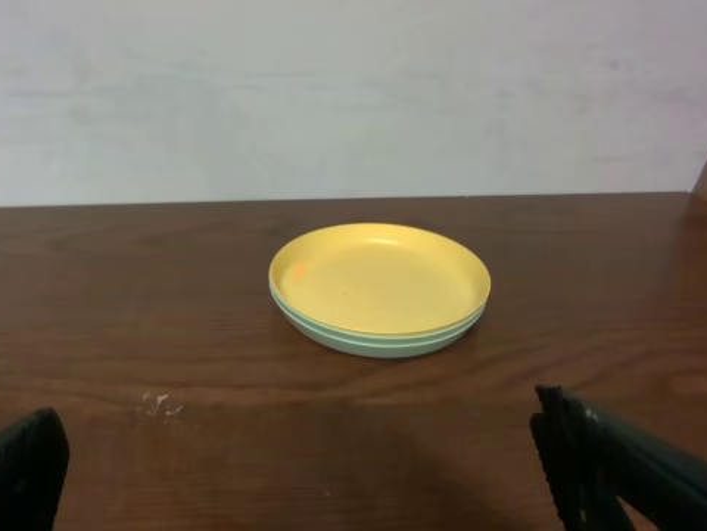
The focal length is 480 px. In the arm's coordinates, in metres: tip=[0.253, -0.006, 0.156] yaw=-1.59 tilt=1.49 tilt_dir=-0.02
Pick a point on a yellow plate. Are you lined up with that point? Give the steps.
Yellow plate: pixel (382, 279)
Spot straight below the gripper: below the image
Error right in the image ≈ 0.085 m
Error up in the image ≈ 0.316 m
Image right, in the arm's axes = (cos(yaw), sin(yaw)) = (cos(-1.59), sin(-1.59)) = (-0.019, -1.000)
Image up, in the arm's axes = (-sin(yaw), cos(yaw)) = (1.000, -0.019)
Move = error right × image right + error up × image up = 0.085 × (-0.019, -1.000) + 0.316 × (1.000, -0.019) = (0.314, -0.091) m
New position = tip + move = (0.253, -0.006) + (0.314, -0.091) = (0.567, -0.097) m
Length of the move = √(0.314² + (-0.091)²) = 0.327 m
Lined up (within 0.02 m)? 0.327 ≥ 0.02, so no
